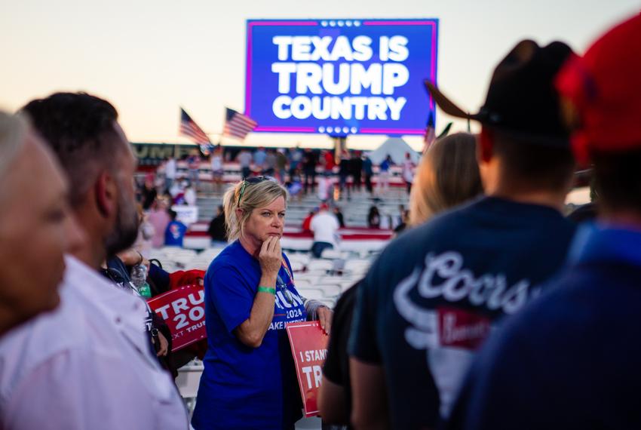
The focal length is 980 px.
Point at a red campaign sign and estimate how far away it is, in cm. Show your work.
Location: (308, 360)
Edges: (305, 321), (312, 416)
Apparent size = √((312 − 305)² + (416 − 321)²) = 95 px
True size ≈ 30.1 cm
Depth = focal length × true size / apparent size = 980 × 30.1 / 95 = 310.5 cm
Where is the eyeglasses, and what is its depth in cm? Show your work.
Location: (251, 182)
Edges: (236, 204), (271, 176)
Apparent size = √((271 − 236)² + (204 − 176)²) = 45 px
True size ≈ 15.6 cm
Depth = focal length × true size / apparent size = 980 × 15.6 / 45 = 339.7 cm
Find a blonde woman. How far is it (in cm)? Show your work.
Location: (445, 177)
Edges: (413, 225), (473, 135)
Apparent size = √((473 − 413)² + (225 − 135)²) = 108 px
True size ≈ 25.2 cm
Depth = focal length × true size / apparent size = 980 × 25.2 / 108 = 228.7 cm
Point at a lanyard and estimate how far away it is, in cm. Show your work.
Location: (284, 285)
Edges: (282, 260), (287, 302)
Apparent size = √((287 − 282)² + (302 − 260)²) = 42 px
True size ≈ 13.9 cm
Depth = focal length × true size / apparent size = 980 × 13.9 / 42 = 324.3 cm
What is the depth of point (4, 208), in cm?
175.5
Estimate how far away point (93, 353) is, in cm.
187.1
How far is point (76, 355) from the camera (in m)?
1.85
